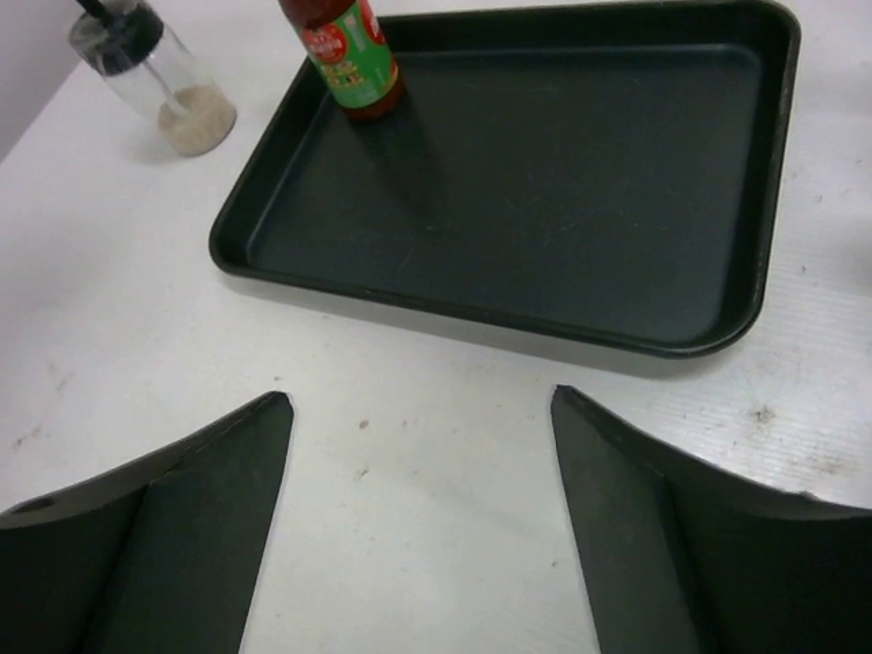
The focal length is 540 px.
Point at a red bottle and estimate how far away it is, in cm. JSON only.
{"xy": [341, 33], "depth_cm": 34.1}
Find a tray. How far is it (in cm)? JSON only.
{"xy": [570, 177], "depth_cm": 33.0}
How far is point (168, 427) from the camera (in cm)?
34.4
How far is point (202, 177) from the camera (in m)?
0.443
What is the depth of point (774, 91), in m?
0.295
